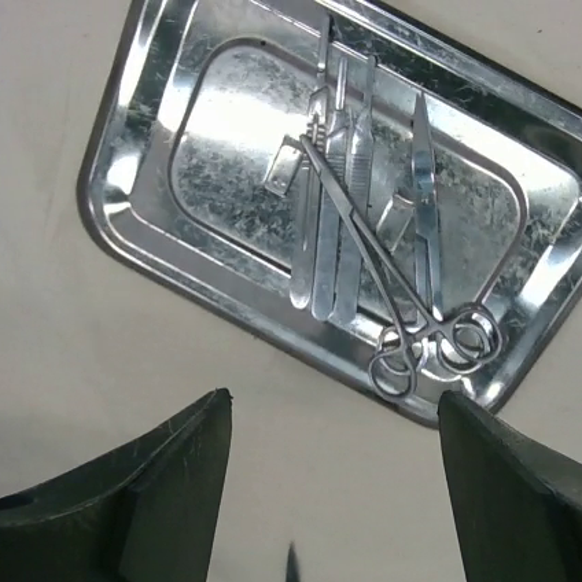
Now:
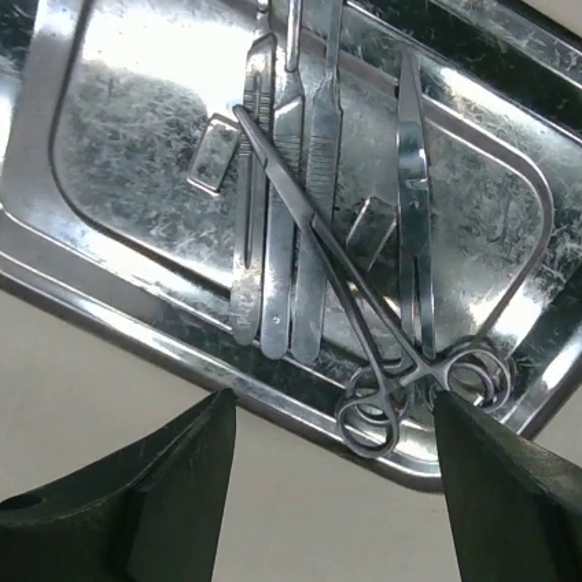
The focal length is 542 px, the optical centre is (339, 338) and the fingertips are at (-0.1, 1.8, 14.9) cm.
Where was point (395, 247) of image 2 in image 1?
[412, 233]
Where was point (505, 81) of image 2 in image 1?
[488, 115]
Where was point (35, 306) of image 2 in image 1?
[146, 278]
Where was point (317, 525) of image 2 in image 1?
[352, 462]
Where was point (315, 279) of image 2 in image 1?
[353, 258]
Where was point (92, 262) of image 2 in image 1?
[190, 248]
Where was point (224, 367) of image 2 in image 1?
[284, 326]
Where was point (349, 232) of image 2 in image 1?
[378, 223]
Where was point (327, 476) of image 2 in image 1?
[360, 419]
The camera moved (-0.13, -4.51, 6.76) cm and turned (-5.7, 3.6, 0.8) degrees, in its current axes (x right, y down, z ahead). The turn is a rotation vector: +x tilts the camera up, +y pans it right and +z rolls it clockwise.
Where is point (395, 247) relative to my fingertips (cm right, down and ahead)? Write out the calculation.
Match in image 1: (412, 233)
Lens distortion: small
Without the rotation = (412, 233) rotated by (5.7, -3.6, -0.8) degrees = (377, 176)
Parallax in y = 176 - 247 = -71 px
Pixels from centre = 176 - 338 = -162 px
Depth = (focal length × move down - pixels from centre × move ahead) / parallax = (542 × (-4.51) - (-162) × 6.76) / (-71) = (-2444.42 - (-1095.12)) / (-71) = -1349.3 / (-71) = 19.0 cm
Right of the camera = (x - centre x) × depth / focal length = (395 - 339) × 19.0 / 542 = 2.0 cm
Down from the camera = (y - centre y) × depth / focal length = (247 - 338) × 19.0 / 542 = -3.2 cm
Offset = (right, down, depth) - fingertips = (2.0, -3.2, 19.0) - (-0.1, 1.8, 14.9) = (2.1, -5.0, 4.1) cm
Between the fingers? no
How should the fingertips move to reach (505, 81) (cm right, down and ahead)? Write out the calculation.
Match in image 1: (488, 115)
Lens distortion: small
Without the rotation = (488, 115) rotated by (5.7, -3.6, -0.8) degrees = (454, 51)
Parallax in x = 454 - 505 = -51 px
Pixels from centre = 454 - 339 = 115 px
Depth = (focal length × move right - pixels from centre × move ahead) / parallax = (542 × (-0.13) - 115 × 6.76) / (-51) = (-70.46 - 777.4) / (-51) = -847.86 / (-51) = 16.6 cm
Right of the camera = (x - centre x) × depth / focal length = (505 - 339) × 16.6 / 542 = 5.1 cm
Down from the camera = (y - centre y) × depth / focal length = (81 - 338) × 16.6 / 542 = -7.9 cm
Offset = (right, down, depth) - fingertips = (5.1, -7.9, 16.6) - (-0.1, 1.8, 14.9) = (5.2, -9.7, 1.7) cm
Between the fingers? no
